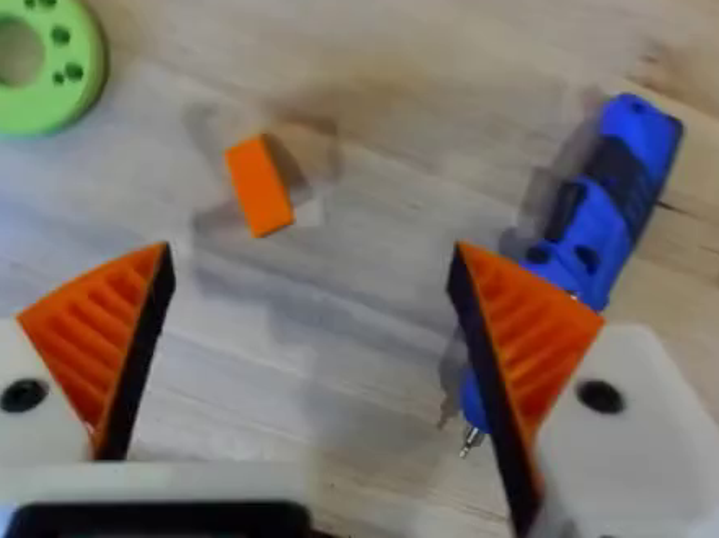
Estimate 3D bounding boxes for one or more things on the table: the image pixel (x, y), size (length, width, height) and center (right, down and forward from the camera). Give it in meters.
orange rectangular block: [258, 186]; [0.038, 0.022, 0.091]; [-0.050, -0.045, 0.293] m

